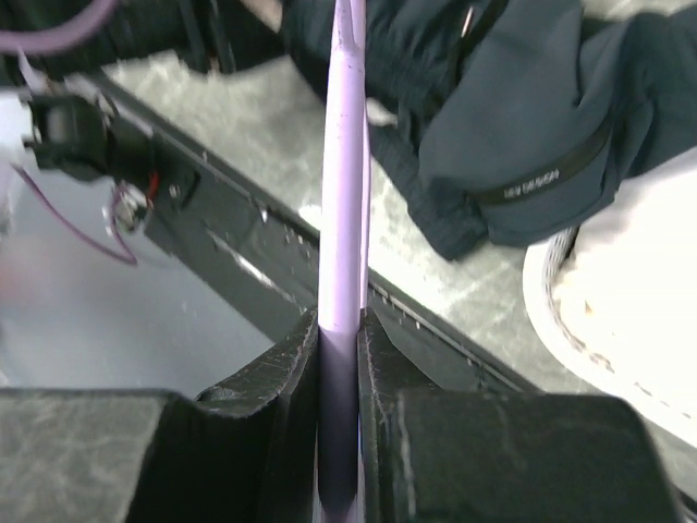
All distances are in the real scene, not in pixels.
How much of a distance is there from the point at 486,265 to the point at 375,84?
7.60 inches

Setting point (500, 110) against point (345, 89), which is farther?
point (500, 110)

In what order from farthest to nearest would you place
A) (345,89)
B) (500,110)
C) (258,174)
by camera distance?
(258,174) → (500,110) → (345,89)

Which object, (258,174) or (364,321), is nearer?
(364,321)

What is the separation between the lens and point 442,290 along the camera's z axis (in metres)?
0.40

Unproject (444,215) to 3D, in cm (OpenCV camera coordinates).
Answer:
(7.4, -3.7, 36.0)

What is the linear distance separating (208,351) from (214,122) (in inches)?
11.28

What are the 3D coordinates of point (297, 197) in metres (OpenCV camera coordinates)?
(-0.067, -0.069, 0.479)

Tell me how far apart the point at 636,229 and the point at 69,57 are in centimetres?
42.4

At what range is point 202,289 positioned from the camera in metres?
0.53

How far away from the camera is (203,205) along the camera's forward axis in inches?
21.13

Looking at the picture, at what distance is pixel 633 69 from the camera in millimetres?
241

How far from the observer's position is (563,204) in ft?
0.84

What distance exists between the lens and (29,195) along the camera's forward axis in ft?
2.30

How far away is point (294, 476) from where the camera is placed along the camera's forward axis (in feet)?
0.25

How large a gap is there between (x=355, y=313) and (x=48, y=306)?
2.412 feet

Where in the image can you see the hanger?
(347, 196)

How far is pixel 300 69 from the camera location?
41.3 centimetres
